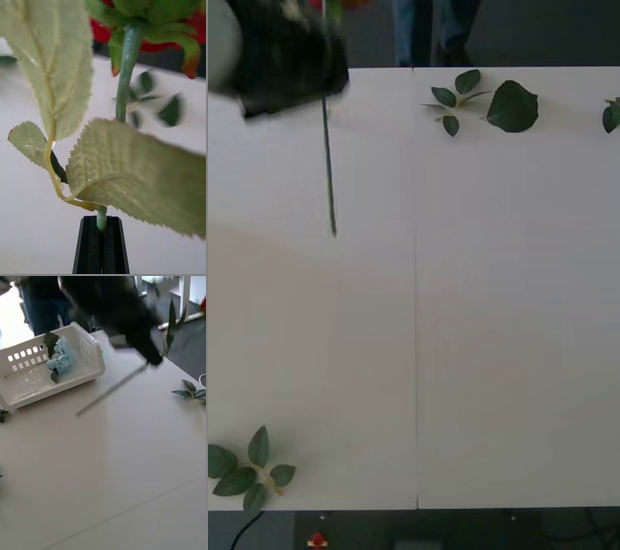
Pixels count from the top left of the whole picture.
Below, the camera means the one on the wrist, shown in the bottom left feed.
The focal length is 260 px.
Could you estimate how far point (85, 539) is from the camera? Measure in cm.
I'd estimate 48.8 cm.

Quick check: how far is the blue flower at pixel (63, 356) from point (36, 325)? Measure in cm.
That's roughly 63.1 cm.

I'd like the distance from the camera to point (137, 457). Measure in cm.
62.8 cm or so.

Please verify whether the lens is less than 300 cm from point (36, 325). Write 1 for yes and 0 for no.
1

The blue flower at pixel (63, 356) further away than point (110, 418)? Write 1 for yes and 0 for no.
1

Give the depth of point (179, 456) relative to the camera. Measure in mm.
About 611 mm from the camera.

